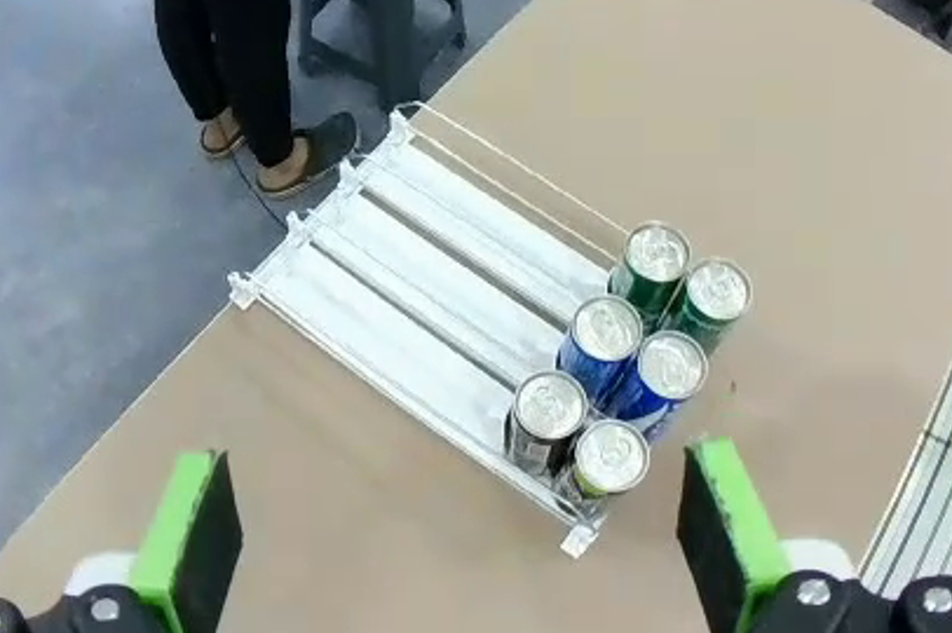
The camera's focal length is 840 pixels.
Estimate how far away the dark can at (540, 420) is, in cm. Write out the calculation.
Real span ≈ 4.8 cm
Edge pixels: (511, 405), (572, 436)
Span in pixels = √((572 − 511)² + (436 − 405)²) = 68 px
Distance from the camera = focal length × real span / span in pixels = 840 × 4.8 / 68 = 59.3 cm
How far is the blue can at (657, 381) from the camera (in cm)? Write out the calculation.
Real span ≈ 4.7 cm
Edge pixels: (631, 365), (687, 399)
Span in pixels = √((687 − 631)² + (399 − 365)²) = 66 px
Distance from the camera = focal length × real span / span in pixels = 840 × 4.7 / 66 = 59.8 cm
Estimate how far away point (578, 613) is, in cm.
61.1
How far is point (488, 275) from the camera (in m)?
0.764
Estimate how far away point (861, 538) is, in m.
0.640
